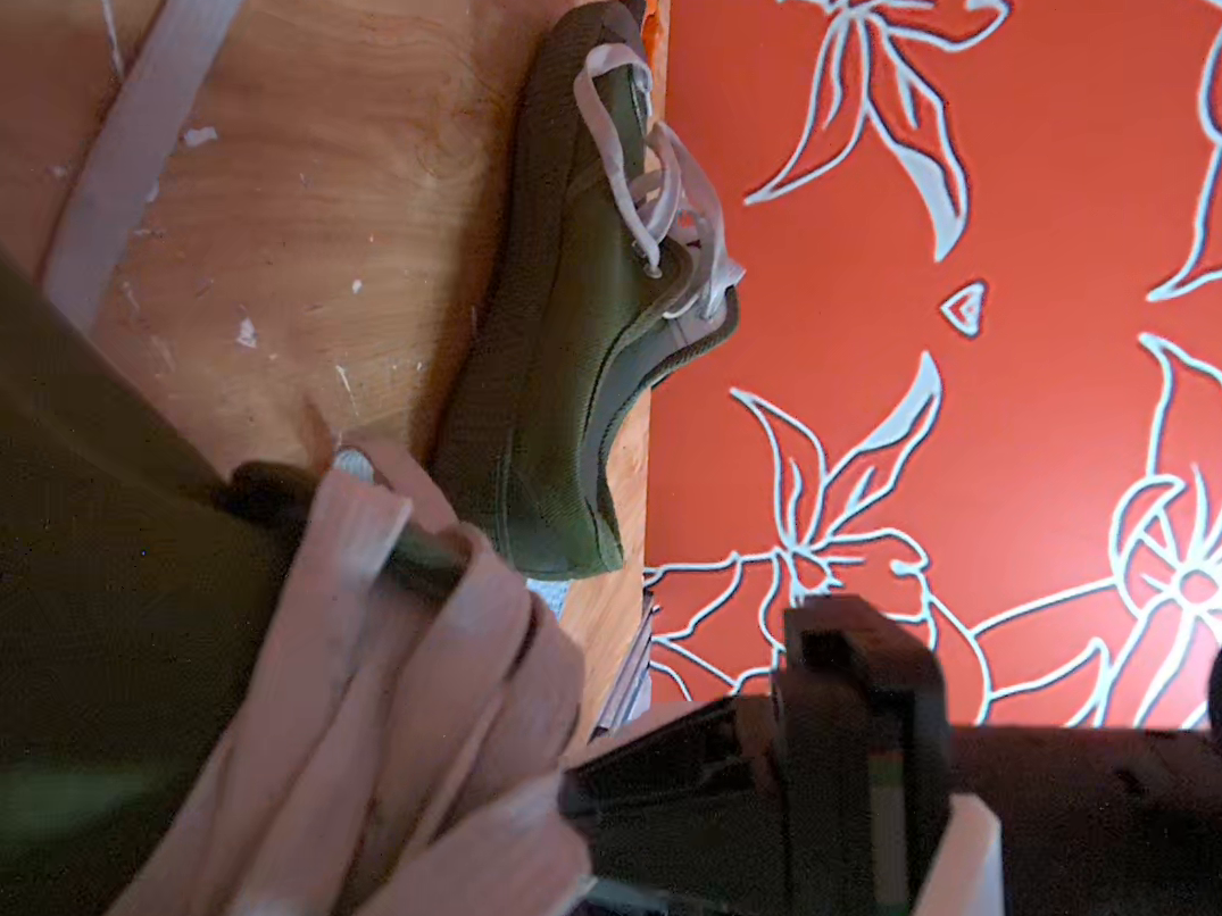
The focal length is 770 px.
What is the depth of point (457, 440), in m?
0.277
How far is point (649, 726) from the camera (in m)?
0.208
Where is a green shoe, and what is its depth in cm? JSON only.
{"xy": [614, 296], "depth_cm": 29.2}
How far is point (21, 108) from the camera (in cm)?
13.2
